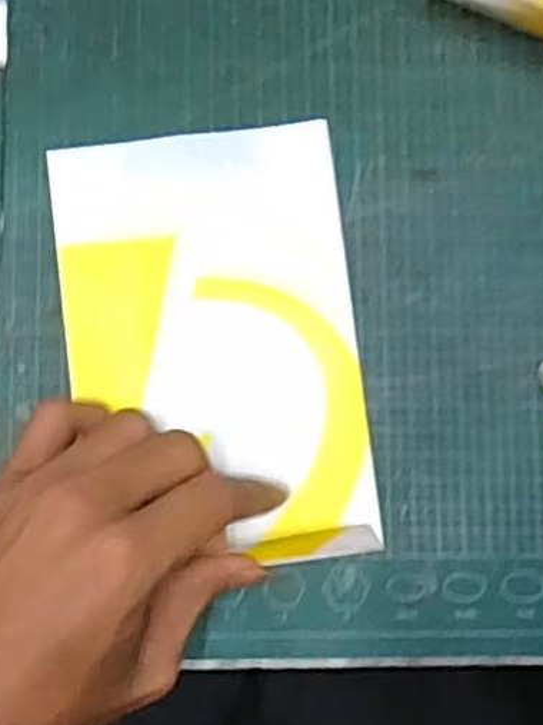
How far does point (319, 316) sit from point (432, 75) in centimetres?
11.7

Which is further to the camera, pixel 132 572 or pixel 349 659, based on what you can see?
pixel 349 659

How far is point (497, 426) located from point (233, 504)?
0.126 metres

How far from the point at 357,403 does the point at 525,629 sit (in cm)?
11.2

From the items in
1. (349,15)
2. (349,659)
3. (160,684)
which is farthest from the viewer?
(349,15)

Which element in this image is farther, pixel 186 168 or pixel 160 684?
pixel 186 168

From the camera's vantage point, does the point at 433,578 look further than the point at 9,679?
Yes

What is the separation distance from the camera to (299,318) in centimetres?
36.2

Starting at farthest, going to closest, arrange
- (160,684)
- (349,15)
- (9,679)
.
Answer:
(349,15) → (160,684) → (9,679)

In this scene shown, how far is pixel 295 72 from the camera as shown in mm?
380

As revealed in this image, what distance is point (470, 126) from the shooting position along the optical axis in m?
0.384

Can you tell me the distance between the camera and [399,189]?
0.376m

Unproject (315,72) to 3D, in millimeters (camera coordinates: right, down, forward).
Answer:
(18, -123, 380)

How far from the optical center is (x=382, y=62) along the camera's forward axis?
0.384m

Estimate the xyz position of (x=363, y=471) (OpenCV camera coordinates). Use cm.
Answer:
(3.7, 4.4, 35.5)

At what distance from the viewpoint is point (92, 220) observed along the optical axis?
14.21 inches

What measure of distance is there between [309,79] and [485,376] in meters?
0.145

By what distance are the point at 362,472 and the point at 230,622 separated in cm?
7.9

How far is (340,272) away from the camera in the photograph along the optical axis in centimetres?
36.5

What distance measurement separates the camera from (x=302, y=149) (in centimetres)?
37.3

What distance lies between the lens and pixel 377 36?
386mm

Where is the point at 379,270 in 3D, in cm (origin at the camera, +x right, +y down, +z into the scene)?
(4.4, -3.8, 37.0)
